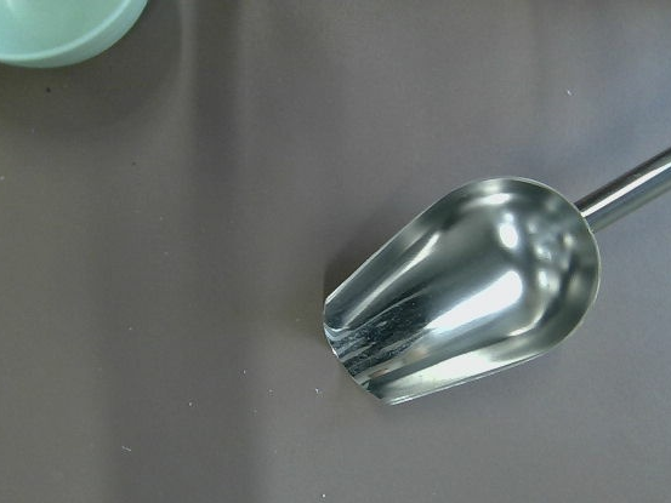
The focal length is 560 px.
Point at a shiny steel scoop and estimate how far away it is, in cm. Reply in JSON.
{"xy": [467, 291], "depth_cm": 29.8}
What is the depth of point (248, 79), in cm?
32.2
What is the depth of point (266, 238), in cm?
32.6
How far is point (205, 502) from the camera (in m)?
0.332
